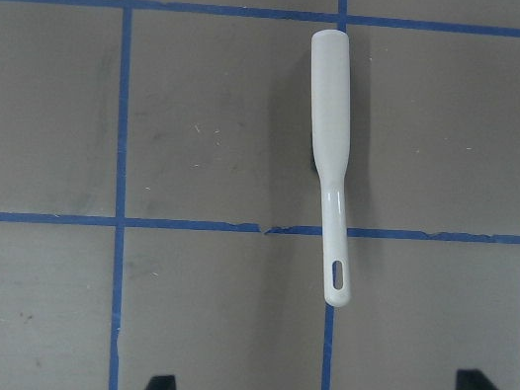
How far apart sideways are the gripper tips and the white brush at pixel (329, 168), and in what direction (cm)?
3.6 cm to the right
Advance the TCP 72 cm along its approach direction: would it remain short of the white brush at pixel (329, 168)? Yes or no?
No
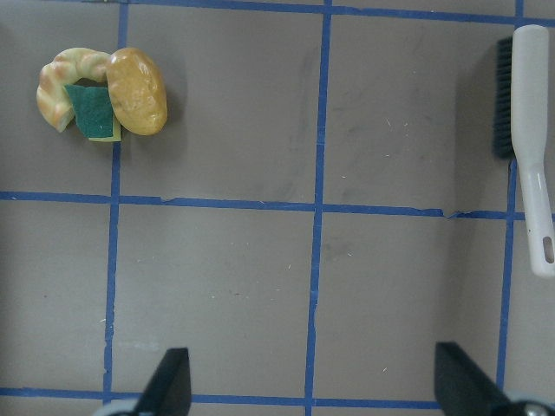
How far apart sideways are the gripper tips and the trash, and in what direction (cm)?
21.2 cm to the left
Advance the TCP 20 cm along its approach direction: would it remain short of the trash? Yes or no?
Yes
